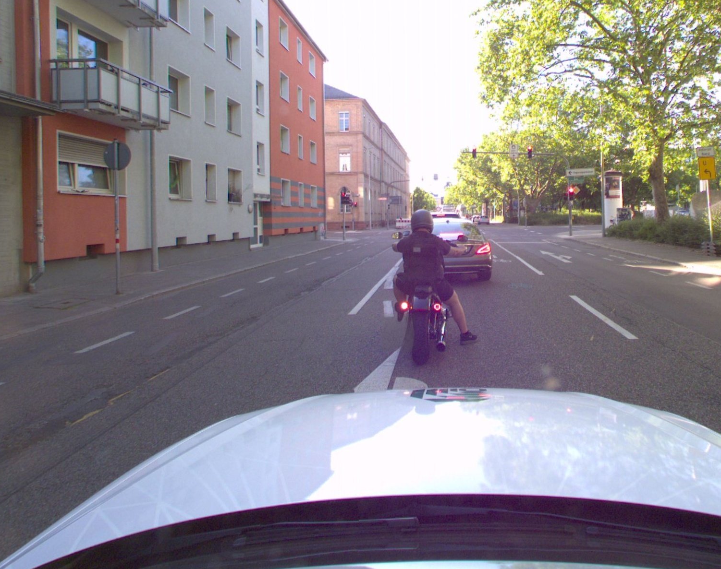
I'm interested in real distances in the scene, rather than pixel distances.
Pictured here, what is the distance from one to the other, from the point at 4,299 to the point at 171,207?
5.67 m

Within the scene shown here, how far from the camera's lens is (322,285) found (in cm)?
1112

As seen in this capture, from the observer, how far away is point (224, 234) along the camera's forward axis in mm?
18731

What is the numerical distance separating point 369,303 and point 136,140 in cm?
914

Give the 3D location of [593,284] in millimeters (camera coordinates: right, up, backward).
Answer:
(4967, -31, -9309)

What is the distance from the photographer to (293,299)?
9.47m

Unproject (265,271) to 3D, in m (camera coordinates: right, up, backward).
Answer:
(-2.73, 0.47, -14.92)

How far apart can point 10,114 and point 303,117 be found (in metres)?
18.8

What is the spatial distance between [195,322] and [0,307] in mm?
4190

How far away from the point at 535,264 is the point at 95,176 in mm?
12164

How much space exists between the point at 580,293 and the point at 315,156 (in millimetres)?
24241

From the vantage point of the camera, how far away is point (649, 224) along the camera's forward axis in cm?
1872

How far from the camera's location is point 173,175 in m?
16.4

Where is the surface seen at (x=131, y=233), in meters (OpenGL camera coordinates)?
(-5.96, 1.46, -13.74)

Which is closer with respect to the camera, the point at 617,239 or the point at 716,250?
the point at 716,250

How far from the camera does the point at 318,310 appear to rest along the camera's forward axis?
8.09 meters

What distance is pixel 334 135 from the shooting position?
4810cm

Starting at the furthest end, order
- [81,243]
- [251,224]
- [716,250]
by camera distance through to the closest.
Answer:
[251,224] → [716,250] → [81,243]

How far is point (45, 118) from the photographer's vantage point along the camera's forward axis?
10.8 m

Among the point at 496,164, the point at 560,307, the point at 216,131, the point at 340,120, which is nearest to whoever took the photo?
the point at 560,307

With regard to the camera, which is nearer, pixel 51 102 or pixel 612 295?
pixel 612 295

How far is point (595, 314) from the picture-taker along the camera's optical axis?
6641 millimetres

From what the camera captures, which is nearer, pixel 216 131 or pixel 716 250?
pixel 716 250
